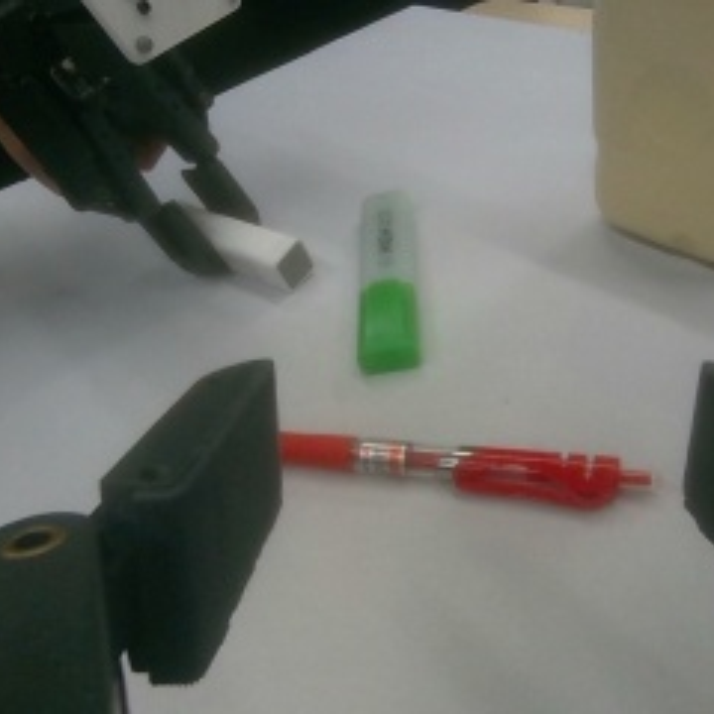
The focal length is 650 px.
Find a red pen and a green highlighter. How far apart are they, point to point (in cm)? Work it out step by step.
Red pen: pixel (566, 480), depth ≈ 19.2 cm
Green highlighter: pixel (388, 349), depth ≈ 24.4 cm
Difference across the image ≈ 6.8 cm
Depth difference = 24.4 − 19.2 = 5.2 cm
Straight-line distance = √(difference across the image² + depth difference²) = √(6.8² + 5.2²) = 8.6 cm
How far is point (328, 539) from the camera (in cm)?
20.2
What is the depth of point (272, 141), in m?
0.430
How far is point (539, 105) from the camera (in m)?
0.400
